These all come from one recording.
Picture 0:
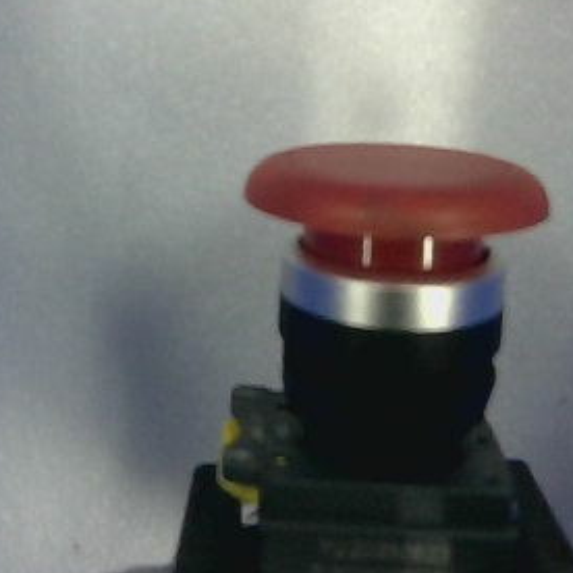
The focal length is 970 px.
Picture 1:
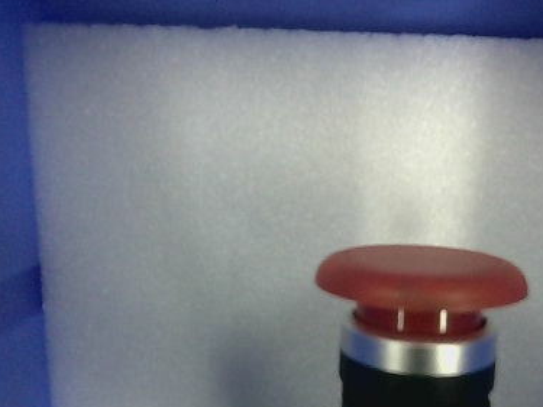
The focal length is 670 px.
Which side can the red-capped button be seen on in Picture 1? right
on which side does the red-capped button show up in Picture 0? right
